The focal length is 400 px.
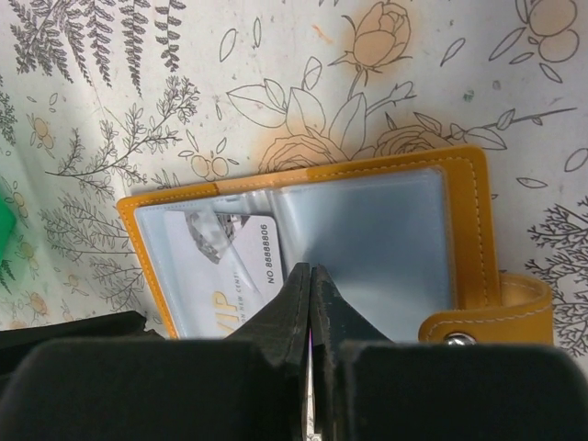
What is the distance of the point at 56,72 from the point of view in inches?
7.50

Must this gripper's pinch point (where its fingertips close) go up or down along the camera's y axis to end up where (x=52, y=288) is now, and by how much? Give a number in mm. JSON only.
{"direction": "down", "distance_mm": 24}

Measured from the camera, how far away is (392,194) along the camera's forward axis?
12.9 centimetres

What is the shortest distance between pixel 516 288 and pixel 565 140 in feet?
0.152

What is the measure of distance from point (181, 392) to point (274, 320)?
0.062 metres

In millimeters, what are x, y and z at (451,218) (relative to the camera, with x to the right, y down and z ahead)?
(50, -1, 123)

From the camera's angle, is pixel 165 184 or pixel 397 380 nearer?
pixel 397 380

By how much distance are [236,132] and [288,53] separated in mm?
36

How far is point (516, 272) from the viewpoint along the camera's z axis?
0.120 m

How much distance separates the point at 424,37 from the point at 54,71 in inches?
6.71

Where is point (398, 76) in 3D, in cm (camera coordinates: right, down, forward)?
(3.1, -4.3, 11.8)

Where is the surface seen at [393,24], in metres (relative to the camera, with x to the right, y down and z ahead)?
(0.029, -0.057, 0.114)

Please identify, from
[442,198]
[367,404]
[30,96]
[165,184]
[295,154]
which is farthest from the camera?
[30,96]

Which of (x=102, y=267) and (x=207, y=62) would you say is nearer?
(x=207, y=62)

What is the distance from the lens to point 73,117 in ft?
0.643

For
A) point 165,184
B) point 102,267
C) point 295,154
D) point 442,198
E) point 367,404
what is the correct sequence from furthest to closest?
point 102,267
point 165,184
point 295,154
point 442,198
point 367,404

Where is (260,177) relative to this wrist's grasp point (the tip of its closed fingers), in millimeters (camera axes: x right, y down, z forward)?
(-19, -36, 5)

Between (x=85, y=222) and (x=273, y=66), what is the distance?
0.146 metres

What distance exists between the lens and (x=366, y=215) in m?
0.136

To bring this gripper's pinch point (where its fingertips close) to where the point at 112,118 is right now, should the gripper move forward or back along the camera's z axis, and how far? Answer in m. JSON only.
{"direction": "forward", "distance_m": 0.034}

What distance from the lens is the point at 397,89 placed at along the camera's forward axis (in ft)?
0.392

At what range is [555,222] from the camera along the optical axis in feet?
0.363

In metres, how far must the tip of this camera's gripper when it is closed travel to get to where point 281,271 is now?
0.016

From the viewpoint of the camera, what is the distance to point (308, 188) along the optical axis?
0.144 meters

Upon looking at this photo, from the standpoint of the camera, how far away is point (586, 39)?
9.4cm

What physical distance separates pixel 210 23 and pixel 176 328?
0.143m
